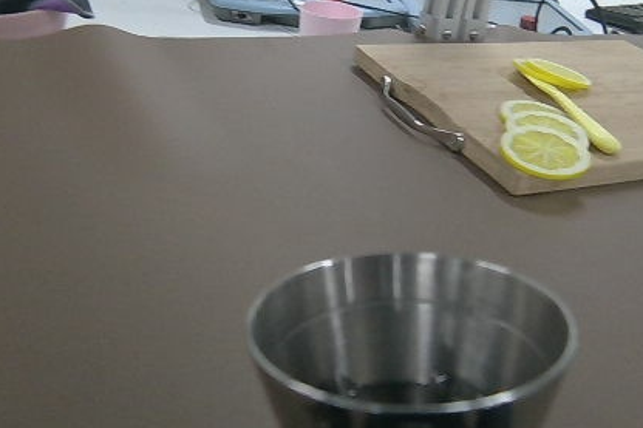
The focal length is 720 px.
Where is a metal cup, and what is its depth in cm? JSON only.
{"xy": [410, 368], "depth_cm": 12.5}
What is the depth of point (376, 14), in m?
1.077
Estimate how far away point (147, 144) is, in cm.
45.4
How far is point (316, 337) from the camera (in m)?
0.123
